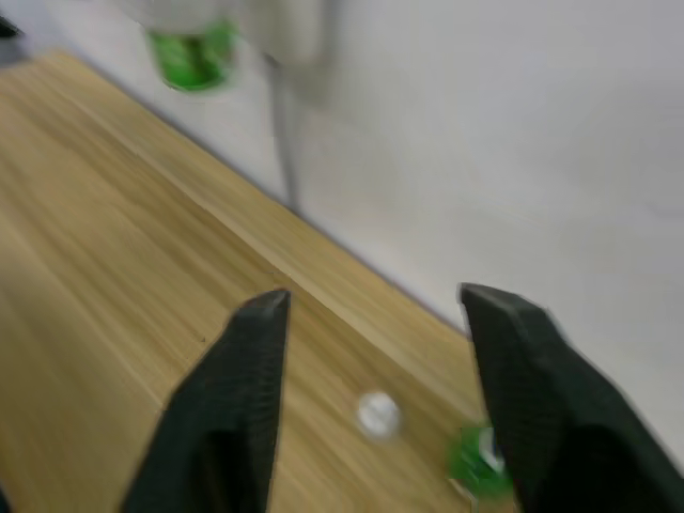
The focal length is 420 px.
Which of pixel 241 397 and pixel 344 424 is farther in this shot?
pixel 344 424

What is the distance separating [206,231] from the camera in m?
0.416

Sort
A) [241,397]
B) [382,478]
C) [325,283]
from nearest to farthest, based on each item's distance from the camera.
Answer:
[241,397] → [382,478] → [325,283]

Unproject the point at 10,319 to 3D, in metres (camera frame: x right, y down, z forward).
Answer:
(-0.297, 0.052, 0.364)

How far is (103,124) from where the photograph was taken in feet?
1.684

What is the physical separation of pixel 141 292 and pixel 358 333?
0.201 m

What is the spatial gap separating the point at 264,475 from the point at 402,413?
26.0 cm

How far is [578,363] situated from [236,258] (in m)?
0.361

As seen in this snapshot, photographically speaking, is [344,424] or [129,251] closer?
[344,424]

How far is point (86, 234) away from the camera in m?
0.413

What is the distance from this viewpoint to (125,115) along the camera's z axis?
0.521m

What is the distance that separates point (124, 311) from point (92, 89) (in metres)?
0.369

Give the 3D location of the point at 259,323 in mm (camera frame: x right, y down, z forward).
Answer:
(-16, 12, 78)

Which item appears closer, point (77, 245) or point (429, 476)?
point (429, 476)

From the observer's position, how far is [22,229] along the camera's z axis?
16.47 inches

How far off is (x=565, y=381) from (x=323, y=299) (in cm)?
31.5

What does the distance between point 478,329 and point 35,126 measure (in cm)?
62.1

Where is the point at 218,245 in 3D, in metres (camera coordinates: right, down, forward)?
(-0.122, -0.014, 0.406)

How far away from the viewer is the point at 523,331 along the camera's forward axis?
0.071 m

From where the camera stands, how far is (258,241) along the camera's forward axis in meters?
0.410

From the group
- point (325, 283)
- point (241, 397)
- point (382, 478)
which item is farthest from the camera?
point (325, 283)

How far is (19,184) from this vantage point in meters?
0.454

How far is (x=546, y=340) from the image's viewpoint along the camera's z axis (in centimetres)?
7.0
